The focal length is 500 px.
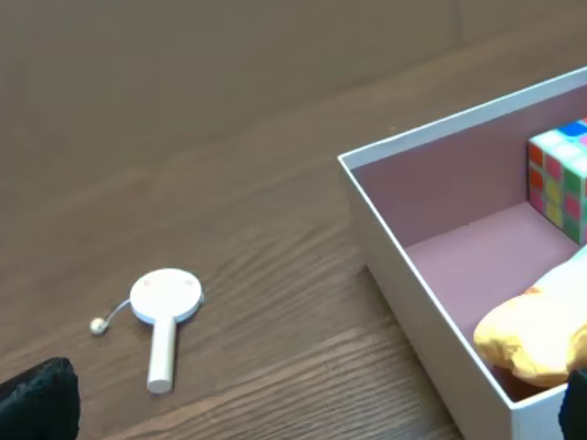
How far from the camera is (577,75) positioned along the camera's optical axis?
0.312m

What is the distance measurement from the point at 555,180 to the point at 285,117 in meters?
0.348

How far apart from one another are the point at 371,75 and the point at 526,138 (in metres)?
0.315

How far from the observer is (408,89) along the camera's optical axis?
0.560 metres

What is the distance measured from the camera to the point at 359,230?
322 millimetres

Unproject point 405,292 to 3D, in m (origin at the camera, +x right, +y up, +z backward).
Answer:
(0.056, -0.036, -0.246)

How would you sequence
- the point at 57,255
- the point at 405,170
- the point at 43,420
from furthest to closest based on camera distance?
the point at 57,255 → the point at 405,170 → the point at 43,420

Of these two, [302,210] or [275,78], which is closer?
[302,210]

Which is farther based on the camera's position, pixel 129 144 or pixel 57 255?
pixel 129 144

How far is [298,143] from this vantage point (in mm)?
532

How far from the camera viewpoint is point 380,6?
56.9 cm

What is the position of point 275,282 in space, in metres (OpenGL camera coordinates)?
(-0.013, -0.046, -0.368)

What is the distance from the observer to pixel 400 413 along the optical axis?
258 mm

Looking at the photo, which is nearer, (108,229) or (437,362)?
(437,362)

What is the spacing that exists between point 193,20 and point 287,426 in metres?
0.430

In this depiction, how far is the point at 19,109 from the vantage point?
0.539 m

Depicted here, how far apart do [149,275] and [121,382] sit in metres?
0.081

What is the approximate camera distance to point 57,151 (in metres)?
0.571

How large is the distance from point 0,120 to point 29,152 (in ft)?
0.142

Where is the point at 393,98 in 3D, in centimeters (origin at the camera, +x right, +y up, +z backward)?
(11.3, 13.6, -55.2)

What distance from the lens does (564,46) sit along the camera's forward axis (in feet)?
1.760

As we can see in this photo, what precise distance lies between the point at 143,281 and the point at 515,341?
26.4 centimetres

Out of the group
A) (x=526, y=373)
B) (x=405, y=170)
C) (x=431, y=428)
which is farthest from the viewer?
(x=405, y=170)
